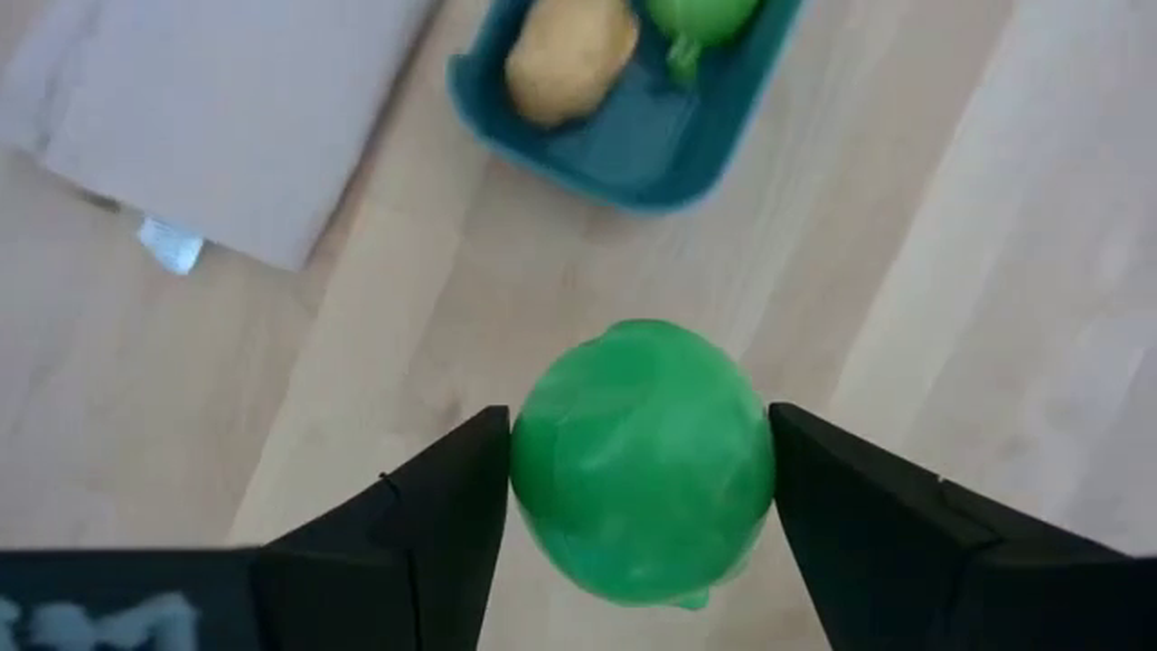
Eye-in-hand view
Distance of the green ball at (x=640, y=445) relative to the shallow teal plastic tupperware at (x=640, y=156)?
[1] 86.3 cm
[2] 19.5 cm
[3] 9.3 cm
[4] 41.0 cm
2
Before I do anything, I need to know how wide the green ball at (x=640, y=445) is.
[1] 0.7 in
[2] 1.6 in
2
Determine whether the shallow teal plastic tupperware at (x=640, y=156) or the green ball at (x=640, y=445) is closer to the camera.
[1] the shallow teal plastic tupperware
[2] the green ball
2
